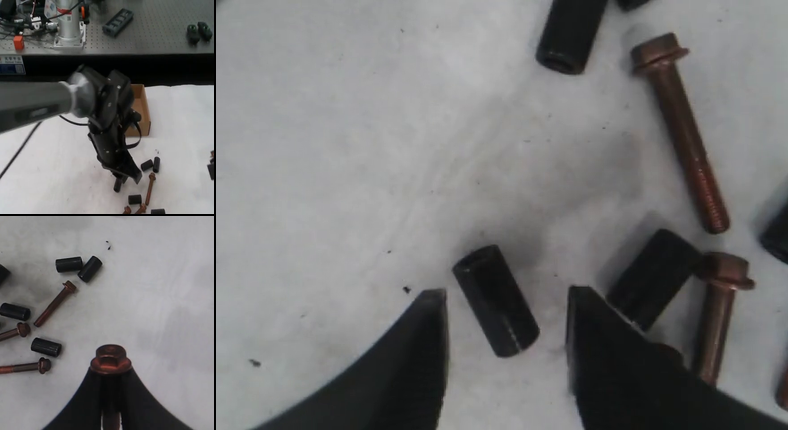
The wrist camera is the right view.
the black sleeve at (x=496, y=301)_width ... 0.016 m
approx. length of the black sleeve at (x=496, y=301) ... 0.034 m
